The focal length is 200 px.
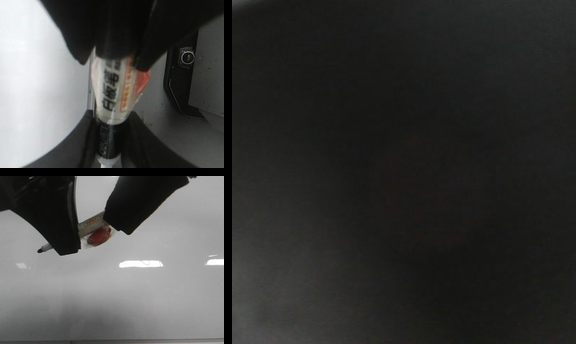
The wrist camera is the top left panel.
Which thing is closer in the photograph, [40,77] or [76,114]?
[40,77]

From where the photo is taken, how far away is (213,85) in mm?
665

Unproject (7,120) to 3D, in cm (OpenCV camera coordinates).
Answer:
(-14.2, 4.9, 27.8)

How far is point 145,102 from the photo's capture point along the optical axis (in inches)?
42.15

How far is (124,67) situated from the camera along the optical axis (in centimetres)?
7.4

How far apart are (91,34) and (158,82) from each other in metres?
1.02

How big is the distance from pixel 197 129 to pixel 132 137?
103.8 centimetres

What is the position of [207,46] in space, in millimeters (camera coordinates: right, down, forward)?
(343, -134, 727)

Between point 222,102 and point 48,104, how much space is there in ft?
1.72

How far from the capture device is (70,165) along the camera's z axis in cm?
6.5

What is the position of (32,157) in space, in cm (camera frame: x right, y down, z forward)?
(-12.2, 11.4, 31.7)

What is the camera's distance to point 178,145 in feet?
3.46

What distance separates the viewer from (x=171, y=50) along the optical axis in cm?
98.7

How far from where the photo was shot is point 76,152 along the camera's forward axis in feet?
0.24

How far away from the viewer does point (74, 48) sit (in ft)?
0.21

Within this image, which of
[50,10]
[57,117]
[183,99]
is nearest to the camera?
[50,10]

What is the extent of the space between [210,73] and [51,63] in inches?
22.45

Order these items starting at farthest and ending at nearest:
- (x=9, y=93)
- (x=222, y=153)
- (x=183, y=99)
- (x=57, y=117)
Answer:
(x=222, y=153), (x=183, y=99), (x=57, y=117), (x=9, y=93)

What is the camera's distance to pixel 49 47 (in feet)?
1.00

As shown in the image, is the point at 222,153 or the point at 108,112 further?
the point at 222,153

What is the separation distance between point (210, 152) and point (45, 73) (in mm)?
990

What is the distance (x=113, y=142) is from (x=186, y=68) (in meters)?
0.85

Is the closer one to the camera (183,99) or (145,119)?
(183,99)
